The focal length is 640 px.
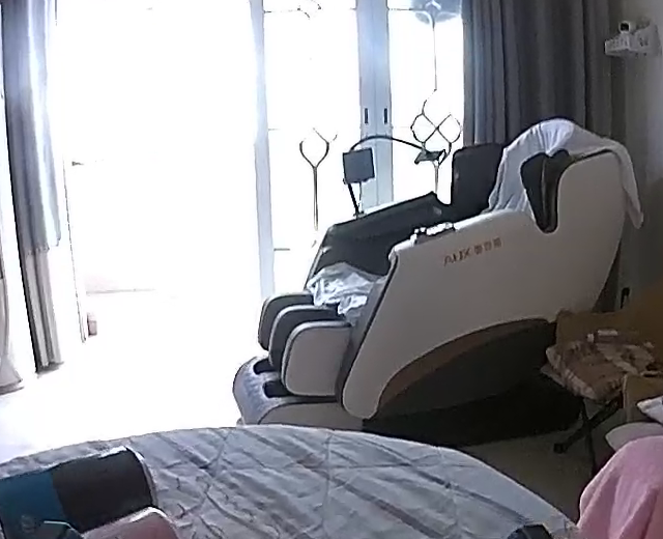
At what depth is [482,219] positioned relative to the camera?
1.869 metres

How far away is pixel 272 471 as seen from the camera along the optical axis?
51.5cm

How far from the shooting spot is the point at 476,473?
1.653 feet

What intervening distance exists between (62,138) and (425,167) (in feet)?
5.547

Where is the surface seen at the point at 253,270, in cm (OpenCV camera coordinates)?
(-39.0, 0.0, 319.4)

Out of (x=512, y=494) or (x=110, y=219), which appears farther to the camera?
(x=110, y=219)

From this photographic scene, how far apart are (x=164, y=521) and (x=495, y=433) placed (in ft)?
6.068

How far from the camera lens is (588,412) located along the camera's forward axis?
70.12 inches

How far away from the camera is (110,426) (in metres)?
2.190

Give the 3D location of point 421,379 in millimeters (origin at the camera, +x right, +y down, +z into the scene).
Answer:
(270, 327, 1887)

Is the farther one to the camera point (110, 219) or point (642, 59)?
point (110, 219)

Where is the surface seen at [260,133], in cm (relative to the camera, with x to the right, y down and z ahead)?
(-32.5, -64.5, 295.2)

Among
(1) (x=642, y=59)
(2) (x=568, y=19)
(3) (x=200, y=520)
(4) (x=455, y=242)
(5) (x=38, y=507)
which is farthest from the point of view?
(2) (x=568, y=19)

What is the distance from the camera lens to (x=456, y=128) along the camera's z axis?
2862mm

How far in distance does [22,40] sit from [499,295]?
229.4cm

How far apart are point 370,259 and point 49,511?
6.493ft

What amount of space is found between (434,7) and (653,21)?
1042 millimetres

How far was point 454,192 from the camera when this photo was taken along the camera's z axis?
2.464m

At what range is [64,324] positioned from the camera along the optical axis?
2.882m

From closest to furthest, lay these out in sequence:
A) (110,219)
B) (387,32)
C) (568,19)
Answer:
1. (568,19)
2. (387,32)
3. (110,219)

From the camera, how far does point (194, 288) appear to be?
3.306 metres

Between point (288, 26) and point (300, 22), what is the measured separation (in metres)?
0.062

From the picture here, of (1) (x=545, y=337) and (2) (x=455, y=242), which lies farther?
(1) (x=545, y=337)
